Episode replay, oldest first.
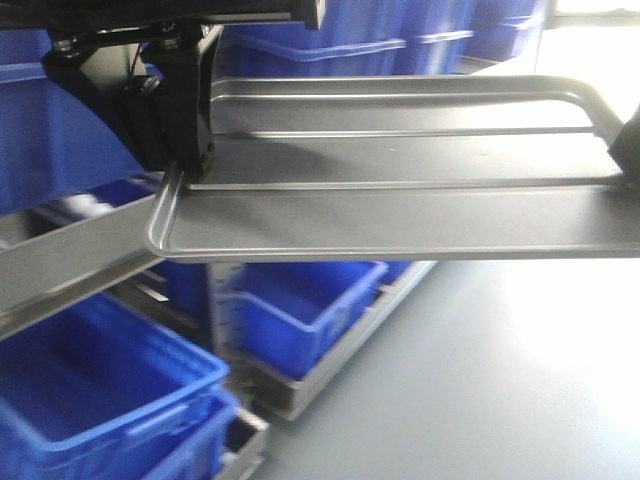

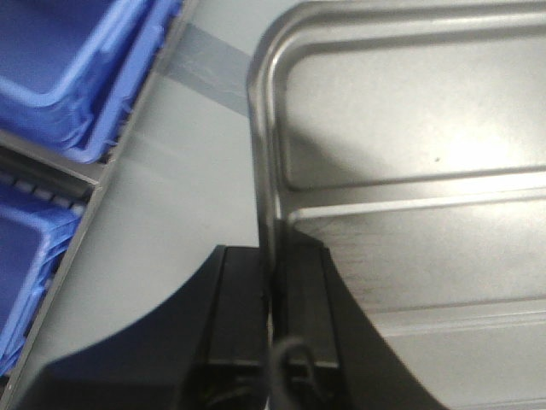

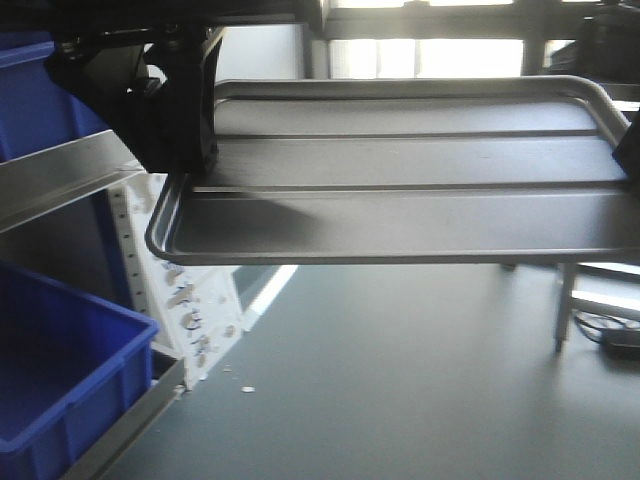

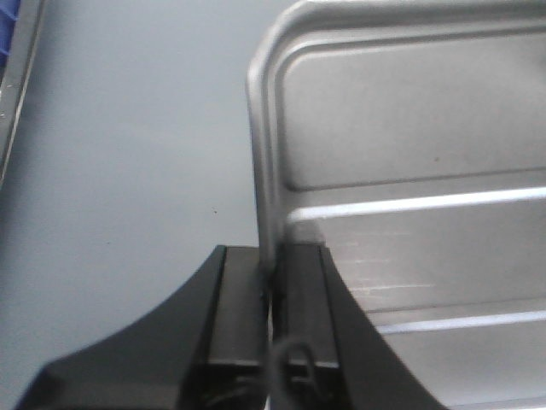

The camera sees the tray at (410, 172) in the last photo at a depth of 0.12 m.
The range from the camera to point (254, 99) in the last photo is 0.10 m.
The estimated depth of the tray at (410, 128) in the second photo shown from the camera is 0.11 m.
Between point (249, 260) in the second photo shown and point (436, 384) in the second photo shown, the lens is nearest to point (249, 260) in the second photo shown.
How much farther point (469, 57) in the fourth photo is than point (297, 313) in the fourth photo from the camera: 0.03 m.
